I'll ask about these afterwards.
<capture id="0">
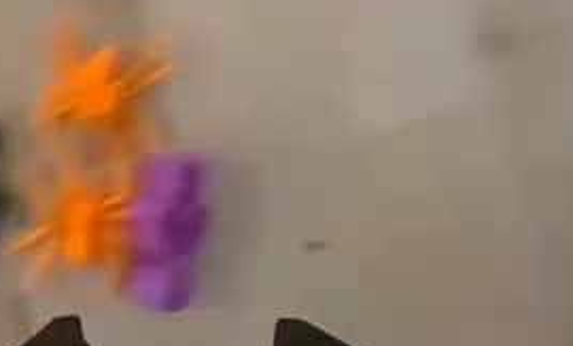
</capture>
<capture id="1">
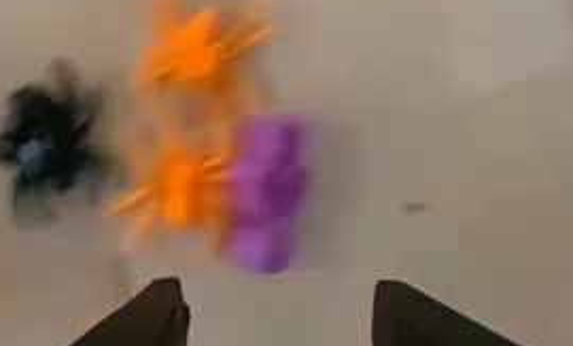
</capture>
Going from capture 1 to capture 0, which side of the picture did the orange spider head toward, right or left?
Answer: left
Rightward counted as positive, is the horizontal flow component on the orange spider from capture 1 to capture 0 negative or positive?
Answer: negative
